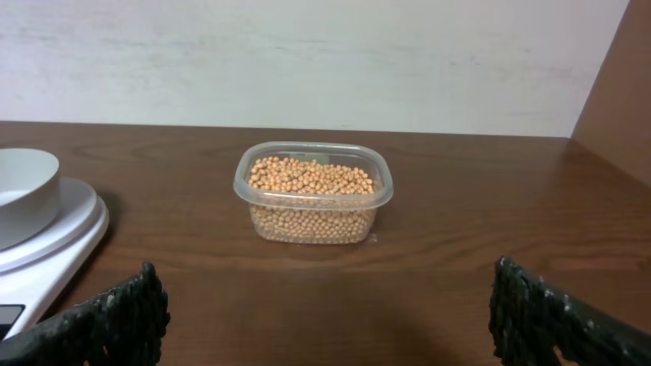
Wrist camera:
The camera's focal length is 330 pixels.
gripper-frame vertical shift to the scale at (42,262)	down 4.2 in
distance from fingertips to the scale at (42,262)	11.9 in
